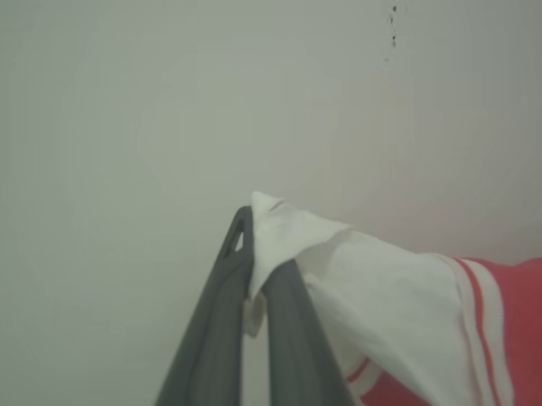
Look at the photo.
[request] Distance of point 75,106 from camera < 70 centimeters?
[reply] Yes
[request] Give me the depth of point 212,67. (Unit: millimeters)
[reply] 316 millimeters, roughly.
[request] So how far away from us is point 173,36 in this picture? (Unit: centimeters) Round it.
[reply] The camera is 30 centimeters from point 173,36.
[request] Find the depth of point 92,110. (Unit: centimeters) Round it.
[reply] 30 centimeters or so.
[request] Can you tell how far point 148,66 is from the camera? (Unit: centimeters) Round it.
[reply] Point 148,66 sits about 31 centimeters away.
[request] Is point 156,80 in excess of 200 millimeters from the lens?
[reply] Yes
